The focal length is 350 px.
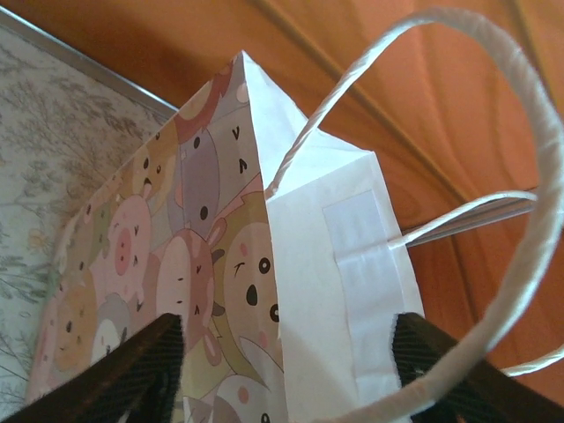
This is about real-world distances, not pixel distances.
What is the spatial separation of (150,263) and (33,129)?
10.29 inches

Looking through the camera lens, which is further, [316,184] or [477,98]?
[477,98]

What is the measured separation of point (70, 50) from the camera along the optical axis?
397 millimetres

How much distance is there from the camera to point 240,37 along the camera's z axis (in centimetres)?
41.4

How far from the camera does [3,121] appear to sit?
12.30 inches

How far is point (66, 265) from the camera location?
252mm

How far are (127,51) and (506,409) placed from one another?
1.601ft

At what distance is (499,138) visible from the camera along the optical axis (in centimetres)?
58.5

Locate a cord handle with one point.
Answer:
(552, 176)

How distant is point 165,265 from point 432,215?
793 mm

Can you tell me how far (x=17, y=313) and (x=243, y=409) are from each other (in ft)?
0.847

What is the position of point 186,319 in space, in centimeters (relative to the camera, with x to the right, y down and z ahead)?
(-3.9, 4.5, 14.0)

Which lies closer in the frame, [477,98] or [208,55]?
[208,55]

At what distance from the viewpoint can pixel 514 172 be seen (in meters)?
0.670

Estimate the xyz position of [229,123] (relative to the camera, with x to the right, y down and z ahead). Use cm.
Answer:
(-2.2, -3.6, 14.4)

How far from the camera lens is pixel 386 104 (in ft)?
1.705

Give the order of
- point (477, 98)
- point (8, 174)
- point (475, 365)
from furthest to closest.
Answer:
point (477, 98) → point (8, 174) → point (475, 365)

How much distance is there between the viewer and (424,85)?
488 mm
